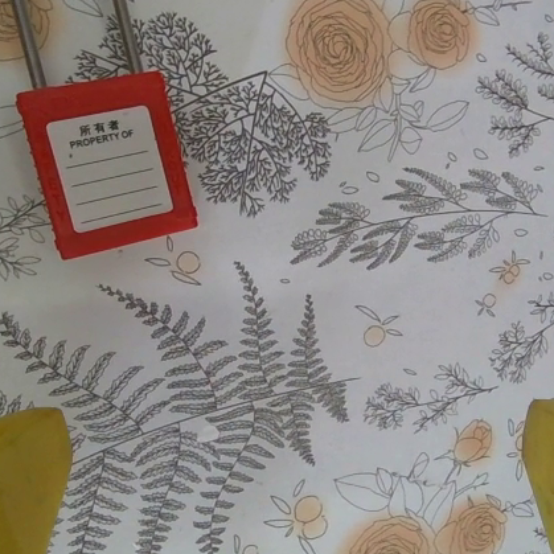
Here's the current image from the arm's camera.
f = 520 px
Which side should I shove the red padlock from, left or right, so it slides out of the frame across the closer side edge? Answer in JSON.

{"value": "right"}

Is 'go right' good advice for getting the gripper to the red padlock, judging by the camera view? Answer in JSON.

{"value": "no"}

